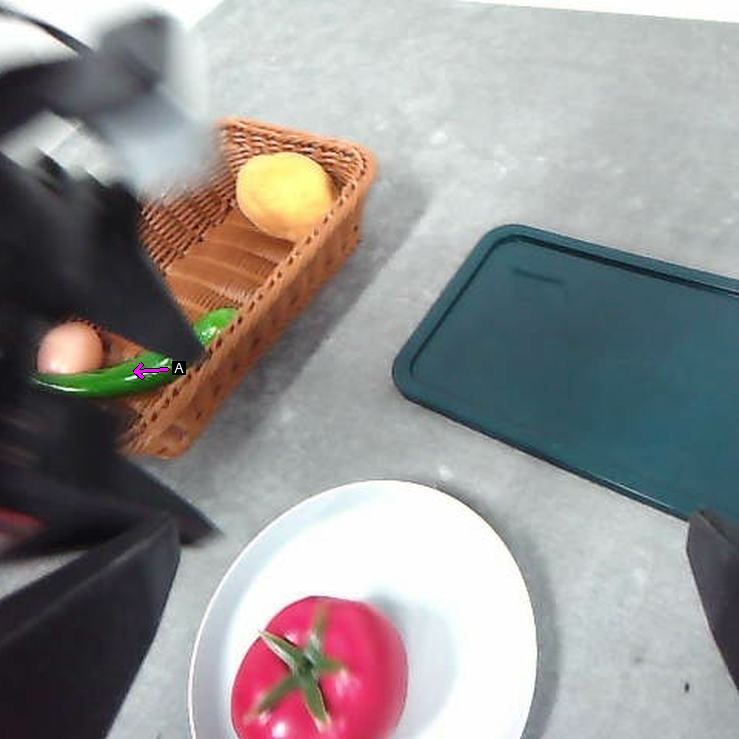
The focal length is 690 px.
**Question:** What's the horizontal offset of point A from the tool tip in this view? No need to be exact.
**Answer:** 0.20 m left

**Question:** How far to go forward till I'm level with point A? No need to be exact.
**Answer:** 0.34 m

